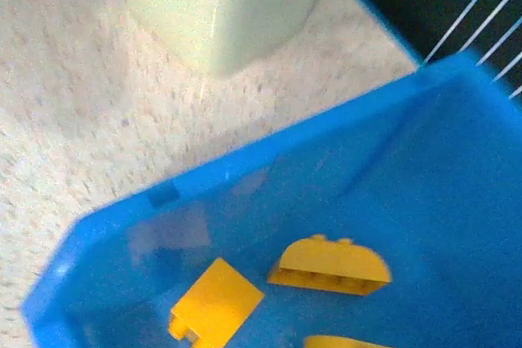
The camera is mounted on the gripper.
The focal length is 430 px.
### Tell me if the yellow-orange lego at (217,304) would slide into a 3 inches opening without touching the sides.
yes

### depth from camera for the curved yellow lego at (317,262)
9.3 inches

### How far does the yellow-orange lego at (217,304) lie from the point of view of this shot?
8.6 inches

